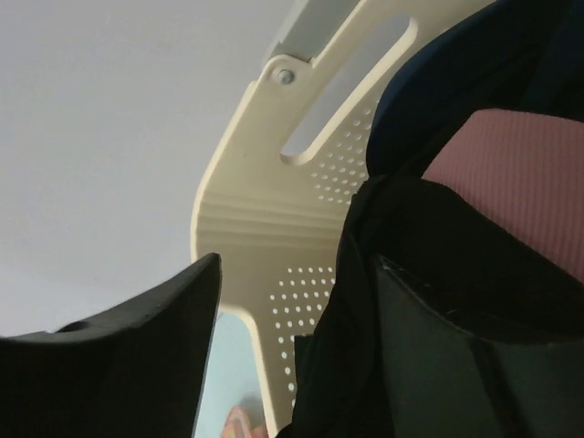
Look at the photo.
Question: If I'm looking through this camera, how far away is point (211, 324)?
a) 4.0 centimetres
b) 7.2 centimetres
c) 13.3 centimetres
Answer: c)

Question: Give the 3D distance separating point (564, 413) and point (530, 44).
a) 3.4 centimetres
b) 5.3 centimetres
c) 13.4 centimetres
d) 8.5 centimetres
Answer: c)

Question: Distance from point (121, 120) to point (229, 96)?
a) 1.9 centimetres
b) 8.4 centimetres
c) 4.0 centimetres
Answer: b)

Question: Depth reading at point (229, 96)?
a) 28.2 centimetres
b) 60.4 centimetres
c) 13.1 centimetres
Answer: a)

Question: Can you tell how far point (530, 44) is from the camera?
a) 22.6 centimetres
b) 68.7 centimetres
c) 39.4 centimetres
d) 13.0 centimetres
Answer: d)

